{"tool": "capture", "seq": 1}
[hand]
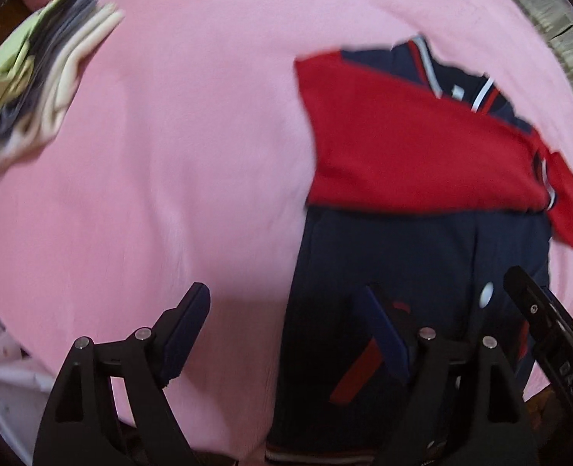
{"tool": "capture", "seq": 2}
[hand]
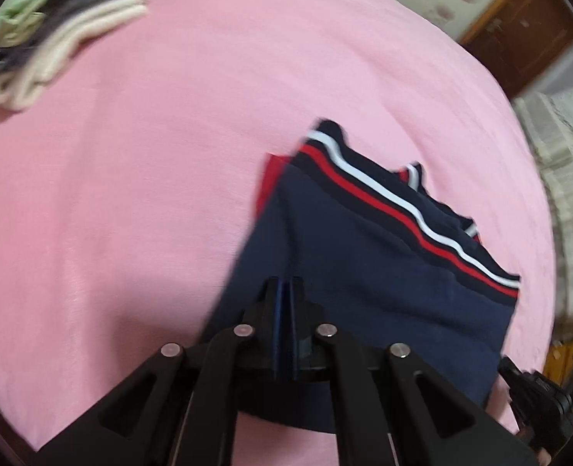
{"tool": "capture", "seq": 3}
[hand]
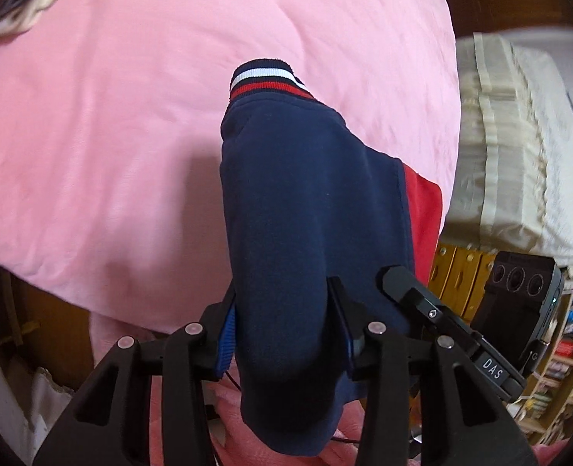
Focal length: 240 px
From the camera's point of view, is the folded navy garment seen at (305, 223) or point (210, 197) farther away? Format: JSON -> {"estimate": "point (210, 197)"}
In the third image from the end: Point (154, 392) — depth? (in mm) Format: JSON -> {"estimate_mm": 46}
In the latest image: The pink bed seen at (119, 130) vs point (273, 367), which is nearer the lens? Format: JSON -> {"estimate": "point (273, 367)"}
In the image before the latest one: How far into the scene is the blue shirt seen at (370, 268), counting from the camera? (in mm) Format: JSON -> {"estimate_mm": 133}
